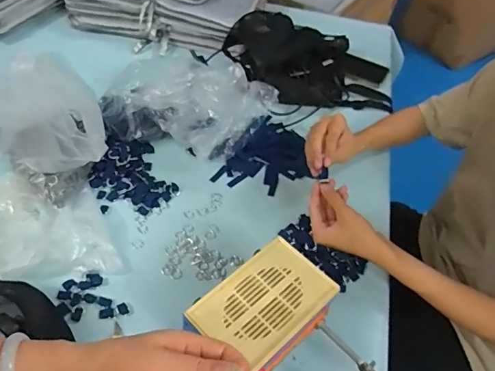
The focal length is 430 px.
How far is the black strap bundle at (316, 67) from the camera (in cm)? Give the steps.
Opposite edges: (223, 42), (392, 104)
Actual span ~ 40.7 cm
Apparent span = sqrt((392 - 223)**2 + (104 - 42)**2) = 180 px
Depth = focal length * actual span / apparent span = 430 * 40.7 / 180 = 97.2 cm
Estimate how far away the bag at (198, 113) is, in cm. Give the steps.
Opposite edges: (115, 78), (265, 115)
Actual span ~ 30.5 cm
Apparent span = sqrt((265 - 115)**2 + (115 - 78)**2) = 154 px
Depth = focal length * actual span / apparent span = 430 * 30.5 / 154 = 85.2 cm
